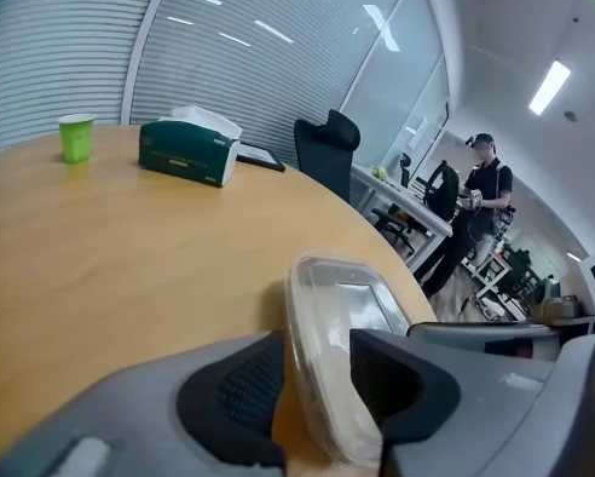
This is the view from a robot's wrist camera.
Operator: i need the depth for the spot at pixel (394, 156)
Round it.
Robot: About 204 cm.
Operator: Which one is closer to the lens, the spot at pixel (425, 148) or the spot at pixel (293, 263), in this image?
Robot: The spot at pixel (293, 263).
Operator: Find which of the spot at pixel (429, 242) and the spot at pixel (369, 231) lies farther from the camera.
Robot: The spot at pixel (429, 242).
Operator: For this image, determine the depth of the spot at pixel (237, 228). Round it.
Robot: About 24 cm.
